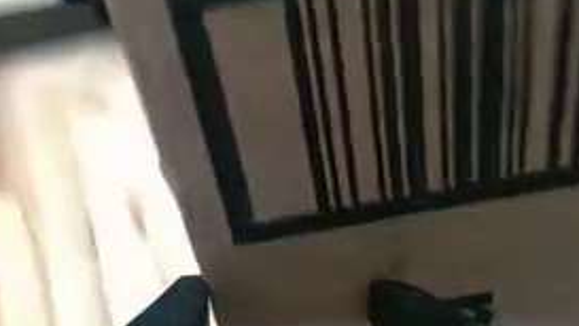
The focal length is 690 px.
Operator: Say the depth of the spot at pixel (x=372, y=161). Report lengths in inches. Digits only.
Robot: 3.6
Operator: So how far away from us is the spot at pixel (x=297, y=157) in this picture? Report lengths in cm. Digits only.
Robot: 9.0
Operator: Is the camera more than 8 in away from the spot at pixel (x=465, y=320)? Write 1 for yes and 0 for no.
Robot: 0
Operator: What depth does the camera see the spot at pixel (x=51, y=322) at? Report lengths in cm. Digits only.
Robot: 52.9
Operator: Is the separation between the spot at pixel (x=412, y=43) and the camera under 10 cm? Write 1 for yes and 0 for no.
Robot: 1
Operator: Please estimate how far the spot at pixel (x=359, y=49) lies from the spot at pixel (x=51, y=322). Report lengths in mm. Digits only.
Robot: 507
